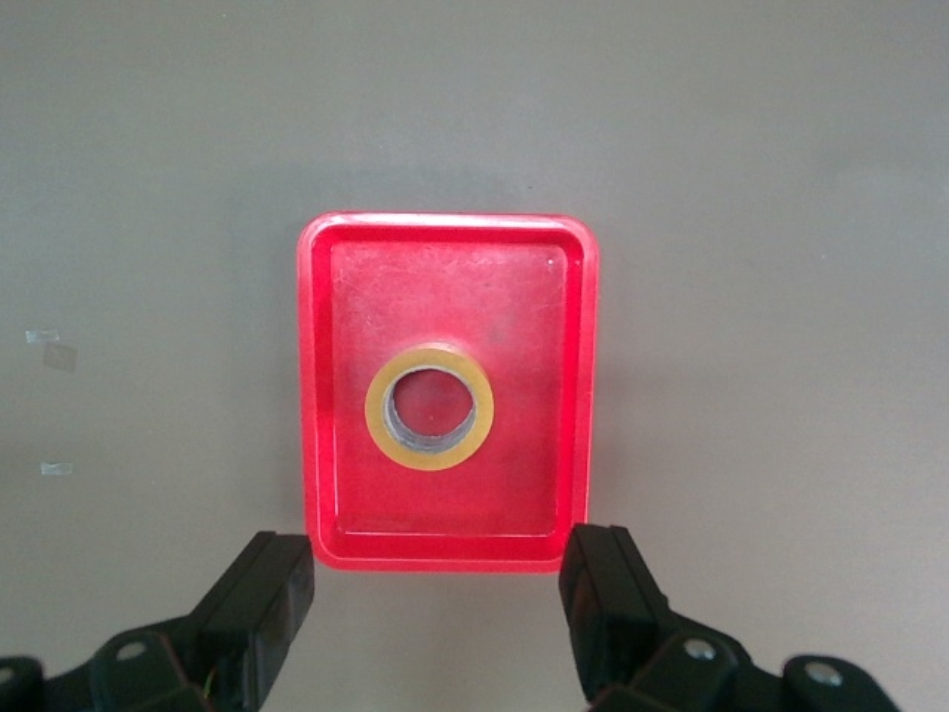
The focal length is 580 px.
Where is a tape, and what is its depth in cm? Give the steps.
Position in the image: (417, 451)
Edge pixels: (372, 437), (487, 379)
Apparent span = √((487 - 372)² + (437 - 379)²) = 129 px
True span ≈ 11.2 cm
Distance = focal length · true span / apparent span = 580 · 11.2 / 129 = 50.4 cm
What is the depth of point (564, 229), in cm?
50.2
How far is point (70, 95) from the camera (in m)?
0.51
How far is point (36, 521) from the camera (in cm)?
56.8
